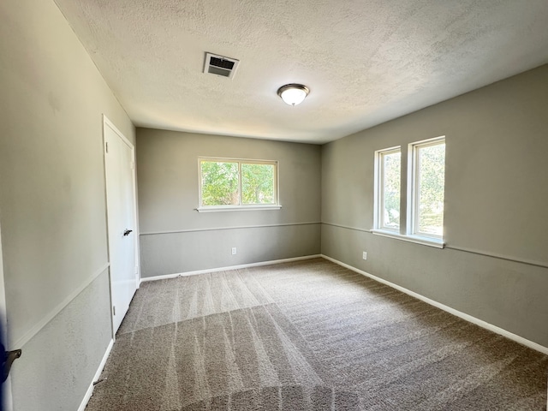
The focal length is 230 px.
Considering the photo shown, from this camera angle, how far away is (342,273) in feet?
12.8

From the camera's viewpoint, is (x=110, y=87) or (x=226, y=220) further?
(x=226, y=220)

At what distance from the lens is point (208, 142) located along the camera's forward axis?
391cm

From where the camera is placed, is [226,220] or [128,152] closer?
[128,152]

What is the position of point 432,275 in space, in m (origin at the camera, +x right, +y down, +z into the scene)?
(1.92, 0.84, 2.75)

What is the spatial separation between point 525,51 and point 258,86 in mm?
2074

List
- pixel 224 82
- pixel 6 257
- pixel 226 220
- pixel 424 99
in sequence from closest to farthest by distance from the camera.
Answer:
pixel 6 257 → pixel 224 82 → pixel 424 99 → pixel 226 220

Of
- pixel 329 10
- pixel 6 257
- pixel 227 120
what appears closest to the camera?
pixel 6 257

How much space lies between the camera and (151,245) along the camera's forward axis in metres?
3.63

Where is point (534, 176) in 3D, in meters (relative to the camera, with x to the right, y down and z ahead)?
(2.22, -0.24, 1.94)

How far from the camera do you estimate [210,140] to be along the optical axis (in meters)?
3.92

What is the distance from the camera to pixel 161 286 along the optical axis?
11.1 feet

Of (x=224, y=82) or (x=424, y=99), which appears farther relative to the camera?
(x=424, y=99)

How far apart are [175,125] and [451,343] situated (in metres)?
4.17

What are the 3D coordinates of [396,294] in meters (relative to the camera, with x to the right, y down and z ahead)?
(1.65, 1.20, 3.05)

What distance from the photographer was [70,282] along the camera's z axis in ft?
4.39

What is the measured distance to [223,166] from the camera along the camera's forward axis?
13.4ft

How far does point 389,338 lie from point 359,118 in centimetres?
267

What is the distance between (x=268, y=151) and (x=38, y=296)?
147 inches

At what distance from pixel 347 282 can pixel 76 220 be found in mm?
3313

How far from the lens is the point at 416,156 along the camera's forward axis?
9.88ft

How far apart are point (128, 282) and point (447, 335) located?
11.4 ft

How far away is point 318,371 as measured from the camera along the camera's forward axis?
175 centimetres
